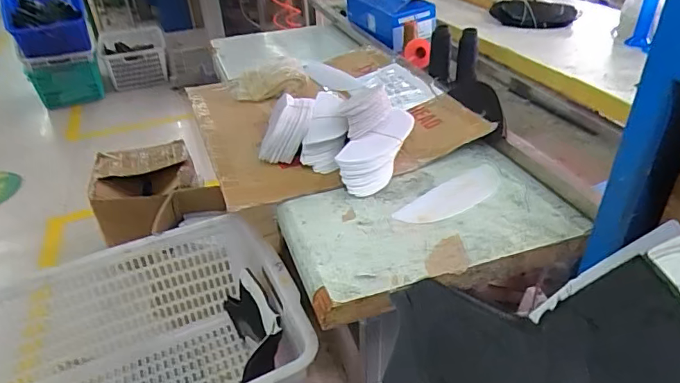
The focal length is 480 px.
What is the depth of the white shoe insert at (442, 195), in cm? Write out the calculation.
Edges: (396, 220), (497, 169)
True size: about 17.6 cm
Size in pixels = sqrt((497 - 396)^2 + (220 - 169)^2) = 113 px
Distance from the camera = focal length * true size / size in pixels = 480 * 17.6 / 113 = 74.8 cm
